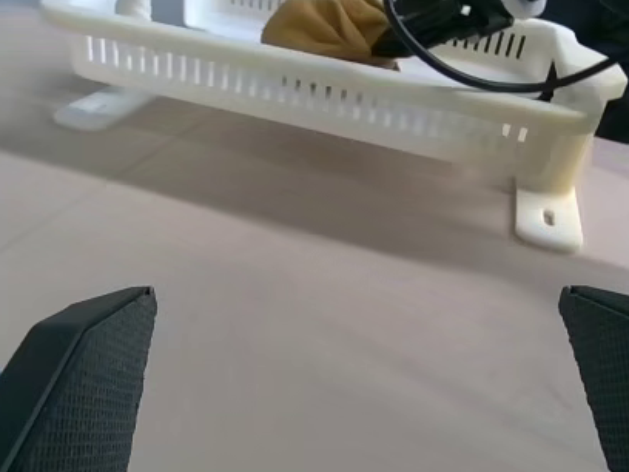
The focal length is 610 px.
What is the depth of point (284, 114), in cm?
38.5
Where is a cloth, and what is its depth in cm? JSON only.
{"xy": [339, 26], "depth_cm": 43.4}
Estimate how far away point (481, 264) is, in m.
0.371
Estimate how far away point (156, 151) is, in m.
0.455
